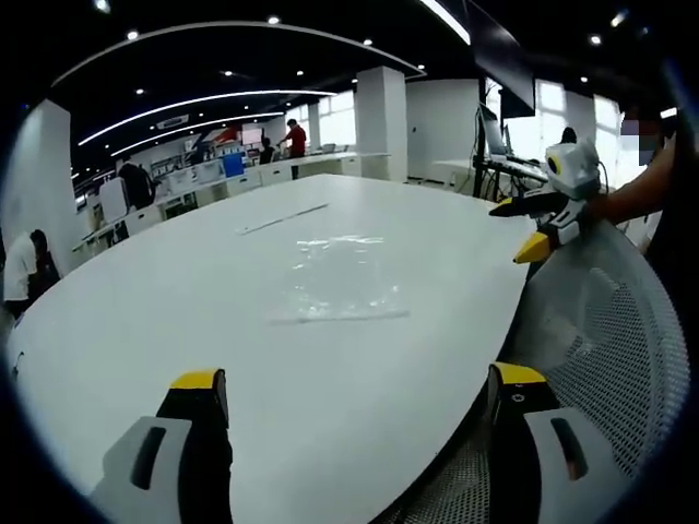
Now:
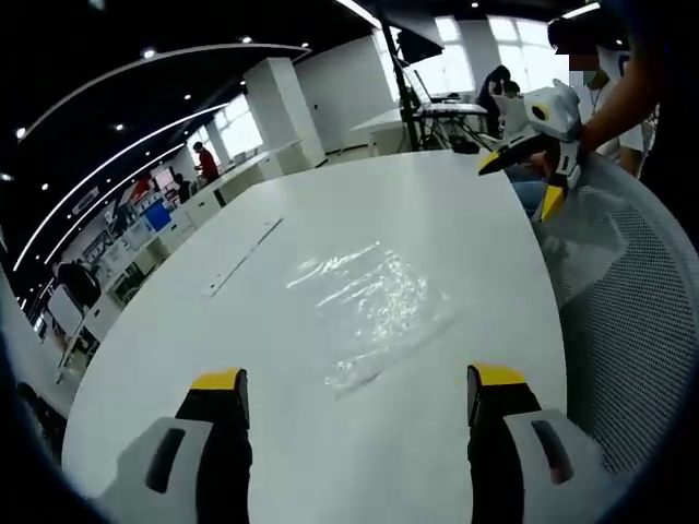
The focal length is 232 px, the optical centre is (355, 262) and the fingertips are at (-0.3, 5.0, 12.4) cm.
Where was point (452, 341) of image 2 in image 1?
[391, 328]
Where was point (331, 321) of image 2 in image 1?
[300, 281]
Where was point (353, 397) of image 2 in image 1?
[283, 329]
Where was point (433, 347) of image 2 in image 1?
[369, 324]
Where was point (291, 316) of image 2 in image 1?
[282, 267]
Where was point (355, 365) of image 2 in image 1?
[298, 311]
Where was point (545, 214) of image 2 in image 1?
[521, 254]
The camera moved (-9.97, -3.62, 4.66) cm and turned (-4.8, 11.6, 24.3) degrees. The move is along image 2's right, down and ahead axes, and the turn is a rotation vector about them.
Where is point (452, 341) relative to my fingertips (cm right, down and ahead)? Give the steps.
In image 1: (391, 328)
Lens distortion: too large to triangulate
Estimated depth ~ 22.0 cm
Right of the camera ~ 10.3 cm
Down from the camera ~ 8.4 cm
From the fingertips = (right, down, depth) - fingertips = (10.3, 8.4, 22.0) - (-0.3, 5.0, 12.4) = (10.6, 3.4, 9.6) cm
Between the fingers? no
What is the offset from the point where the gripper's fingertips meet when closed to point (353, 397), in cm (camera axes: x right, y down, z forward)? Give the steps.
In image 1: (283, 329)
Lens distortion: large, but it mostly cancels out here
With the camera's turn undone = (283, 329) rotated by (4.8, -11.6, -24.3) degrees = (264, 348)
Disparity in x = 264 - 353 = -89 px
Pixels from centre = 264 - 355 = -91 px
Depth = (focal length * move right - pixels from centre * move ahead) / disparity = (232 * (-9.97) - (-91) * 4.66) / (-89) = (-2313.04 - (-424.06)) / (-89) = -1888.98 / (-89) = 21.2 cm
Right of the camera ~ -0.2 cm
Down from the camera ~ 14.2 cm
From the fingertips = (right, down, depth) - fingertips = (-0.2, 14.2, 21.2) - (-0.3, 5.0, 12.4) = (0.1, 9.2, 8.8) cm
Between the fingers? no
